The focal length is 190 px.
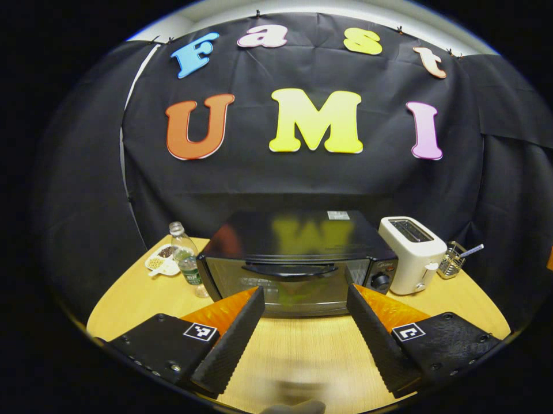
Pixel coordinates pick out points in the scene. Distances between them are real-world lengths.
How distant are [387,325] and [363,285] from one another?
19.7cm

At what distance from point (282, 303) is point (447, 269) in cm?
45.8

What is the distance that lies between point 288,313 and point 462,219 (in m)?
0.85

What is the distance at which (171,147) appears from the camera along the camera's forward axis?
61.4 centimetres

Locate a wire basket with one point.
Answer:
(452, 261)

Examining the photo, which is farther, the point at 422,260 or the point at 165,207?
the point at 165,207

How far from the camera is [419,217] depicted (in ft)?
1.97

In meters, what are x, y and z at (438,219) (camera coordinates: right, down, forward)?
(0.691, 0.061, 0.567)

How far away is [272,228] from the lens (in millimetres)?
337

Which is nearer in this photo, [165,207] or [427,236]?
[427,236]

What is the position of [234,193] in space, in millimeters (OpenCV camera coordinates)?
(-153, -56, 658)

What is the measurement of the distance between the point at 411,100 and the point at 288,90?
502mm

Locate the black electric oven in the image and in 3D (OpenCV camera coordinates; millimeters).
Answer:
(296, 259), at (26, 80, 239)

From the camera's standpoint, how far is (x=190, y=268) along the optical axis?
33.4 cm

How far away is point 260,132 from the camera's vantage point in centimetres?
59.1

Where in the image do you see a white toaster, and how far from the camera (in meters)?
[412, 253], 0.268 meters

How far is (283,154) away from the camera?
0.61 m

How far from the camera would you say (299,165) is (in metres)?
0.61

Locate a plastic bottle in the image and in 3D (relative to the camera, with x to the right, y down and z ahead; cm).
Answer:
(187, 261), at (-18.7, 12.3, 33.0)

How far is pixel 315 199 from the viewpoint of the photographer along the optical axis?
63.9 centimetres
